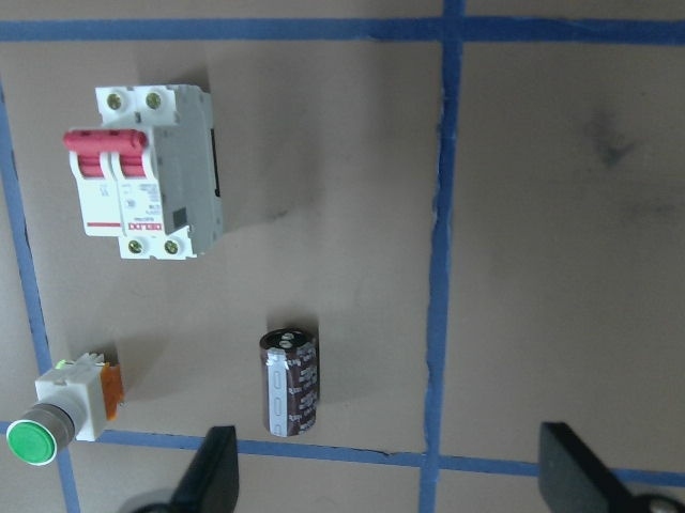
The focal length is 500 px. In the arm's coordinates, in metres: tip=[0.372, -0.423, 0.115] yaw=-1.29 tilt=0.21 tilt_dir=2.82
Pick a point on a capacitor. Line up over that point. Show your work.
Capacitor: at (289, 350)
Where the gripper would land: (393, 305)
Gap right in the picture ≈ -0.053 m
Gap up in the picture ≈ -0.017 m
Picture right, in the arm's axes = (cos(yaw), sin(yaw)) = (cos(-1.29), sin(-1.29)) = (0.277, -0.961)
Picture up, in the arm's axes = (-sin(yaw), cos(yaw)) = (0.961, 0.277)
Move = gap right × picture right + gap up × picture up = -0.053 × (0.277, -0.961) + (-0.017) × (0.961, 0.277) = (-0.031, 0.046) m
Target = tip + move = (0.372, -0.423) + (-0.031, 0.046) = (0.341, -0.377) m
Distance to move = √((-0.031)² + 0.046²) = 0.055 m
Lined up before moving (within 0.02 m)? 0.055 ≥ 0.02, so no
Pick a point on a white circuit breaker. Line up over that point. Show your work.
White circuit breaker: at (143, 168)
Where the gripper would land: (393, 305)
Gap right in the picture ≈ -0.098 m
Gap up in the picture ≈ 0.080 m
Picture right, in the arm's axes = (cos(yaw), sin(yaw)) = (cos(-1.29), sin(-1.29)) = (0.277, -0.961)
Picture up, in the arm's axes = (-sin(yaw), cos(yaw)) = (0.961, 0.277)
Move = gap right × picture right + gap up × picture up = -0.098 × (0.277, -0.961) + 0.080 × (0.961, 0.277) = (0.050, 0.116) m
Target = tip + move = (0.372, -0.423) + (0.050, 0.116) = (0.422, -0.307) m
Distance to move = √(0.050² + 0.116²) = 0.126 m
Lined up before moving (within 0.02 m)? 0.126 ≥ 0.02, so no
